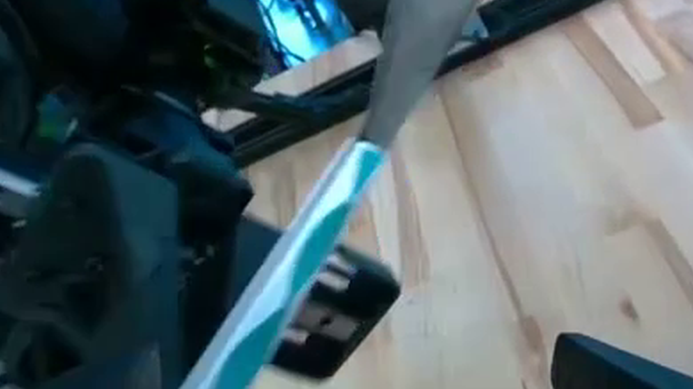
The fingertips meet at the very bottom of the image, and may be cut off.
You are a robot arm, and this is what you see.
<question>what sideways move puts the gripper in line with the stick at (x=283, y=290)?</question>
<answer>Left 17 mm</answer>
